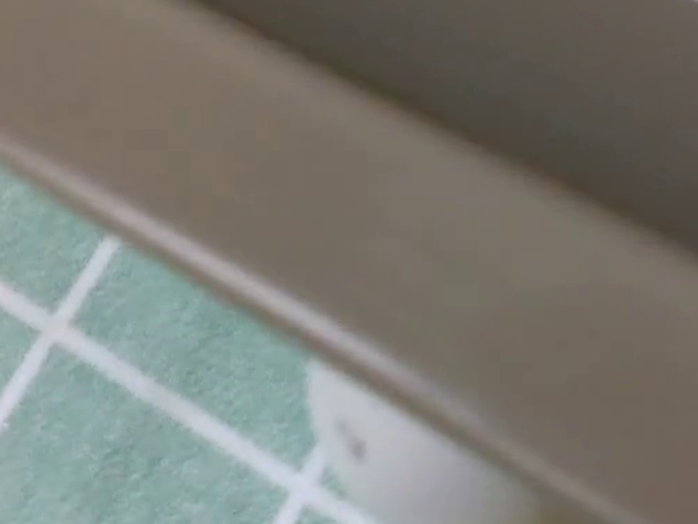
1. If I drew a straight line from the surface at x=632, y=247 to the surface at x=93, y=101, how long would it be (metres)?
Roughly 0.036 m.
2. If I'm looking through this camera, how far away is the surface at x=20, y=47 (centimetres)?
About 8.5 cm from the camera.
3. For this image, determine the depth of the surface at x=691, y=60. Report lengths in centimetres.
Maybe 16.1 cm.
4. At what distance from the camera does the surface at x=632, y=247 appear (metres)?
I'd say 0.065 m.
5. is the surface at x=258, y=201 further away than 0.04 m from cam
Yes
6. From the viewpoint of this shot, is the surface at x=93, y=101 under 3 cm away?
No
